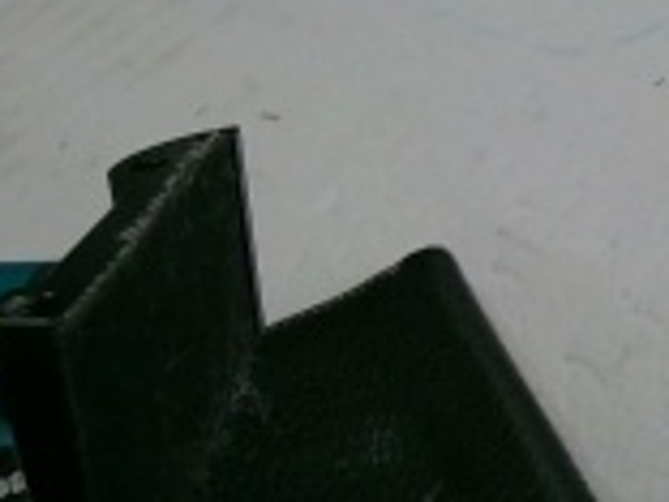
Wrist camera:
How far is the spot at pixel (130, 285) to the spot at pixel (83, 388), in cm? About 1.1 cm.
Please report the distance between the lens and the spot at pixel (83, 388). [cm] About 7.6 cm.
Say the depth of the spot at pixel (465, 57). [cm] About 26.4 cm.
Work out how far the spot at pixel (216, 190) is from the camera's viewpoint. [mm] About 103 mm.
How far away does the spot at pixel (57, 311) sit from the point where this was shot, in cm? About 7.6 cm.
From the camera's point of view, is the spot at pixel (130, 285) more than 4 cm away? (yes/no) Yes.
